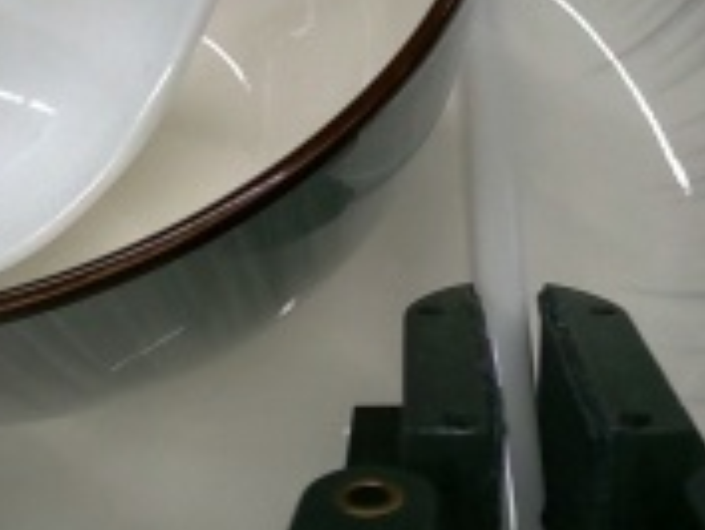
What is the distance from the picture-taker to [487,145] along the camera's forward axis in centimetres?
13.6

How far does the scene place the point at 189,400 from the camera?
133mm

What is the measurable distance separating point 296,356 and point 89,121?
0.150 ft

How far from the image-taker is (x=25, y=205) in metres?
0.119

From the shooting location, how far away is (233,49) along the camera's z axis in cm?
15.6

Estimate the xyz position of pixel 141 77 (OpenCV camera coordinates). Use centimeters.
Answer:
(-2.7, -2.4, 11.4)

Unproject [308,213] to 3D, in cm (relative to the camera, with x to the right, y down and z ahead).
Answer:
(-0.4, -0.5, 8.1)

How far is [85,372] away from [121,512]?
0.046m

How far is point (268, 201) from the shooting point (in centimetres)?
7.2

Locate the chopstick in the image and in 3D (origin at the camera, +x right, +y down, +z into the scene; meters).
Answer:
[495,257], at (0.019, -0.001, 0.113)

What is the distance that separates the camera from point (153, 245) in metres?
0.069

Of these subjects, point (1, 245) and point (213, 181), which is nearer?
point (1, 245)

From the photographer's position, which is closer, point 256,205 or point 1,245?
point 256,205

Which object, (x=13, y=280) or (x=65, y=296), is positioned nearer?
(x=65, y=296)

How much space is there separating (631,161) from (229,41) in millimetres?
73

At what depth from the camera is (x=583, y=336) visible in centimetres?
9.1

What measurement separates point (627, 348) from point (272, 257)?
3.8 centimetres

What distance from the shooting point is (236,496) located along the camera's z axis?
126mm
